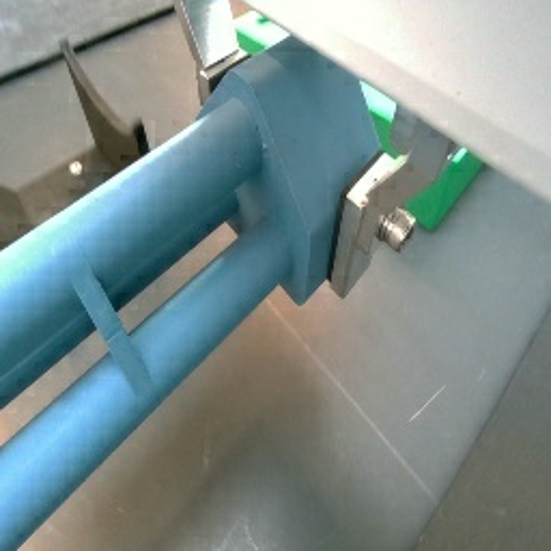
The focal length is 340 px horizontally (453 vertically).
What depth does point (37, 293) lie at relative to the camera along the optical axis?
0.283ft

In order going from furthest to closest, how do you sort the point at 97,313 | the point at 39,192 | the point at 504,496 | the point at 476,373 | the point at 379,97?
the point at 39,192 > the point at 379,97 > the point at 476,373 > the point at 504,496 > the point at 97,313

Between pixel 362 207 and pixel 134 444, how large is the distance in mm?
152

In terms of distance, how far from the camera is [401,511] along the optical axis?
0.163 m

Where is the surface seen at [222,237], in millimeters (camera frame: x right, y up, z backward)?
(-35, 21, -253)

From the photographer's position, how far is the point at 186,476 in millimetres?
172

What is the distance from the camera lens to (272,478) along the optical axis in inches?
6.73

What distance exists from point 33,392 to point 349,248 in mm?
193

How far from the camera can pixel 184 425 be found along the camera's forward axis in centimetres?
18.5

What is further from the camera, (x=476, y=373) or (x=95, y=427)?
(x=476, y=373)

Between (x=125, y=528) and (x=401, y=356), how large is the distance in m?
0.165

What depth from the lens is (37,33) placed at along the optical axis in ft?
1.259

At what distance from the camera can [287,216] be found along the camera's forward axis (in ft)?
0.397

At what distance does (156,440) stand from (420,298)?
0.581 ft

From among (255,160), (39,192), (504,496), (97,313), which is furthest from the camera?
(39,192)

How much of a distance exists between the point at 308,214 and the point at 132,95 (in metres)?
0.316

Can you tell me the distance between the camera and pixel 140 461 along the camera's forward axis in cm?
17.6

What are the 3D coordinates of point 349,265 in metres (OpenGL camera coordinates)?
(0.031, 0.003, -0.128)

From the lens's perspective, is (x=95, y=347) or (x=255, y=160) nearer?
(x=255, y=160)

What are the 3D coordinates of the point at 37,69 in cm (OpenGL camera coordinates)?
(-27.0, 18.0, -38.7)

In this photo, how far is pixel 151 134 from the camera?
321 millimetres

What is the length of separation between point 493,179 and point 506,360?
5.29 inches

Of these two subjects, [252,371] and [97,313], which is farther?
[252,371]
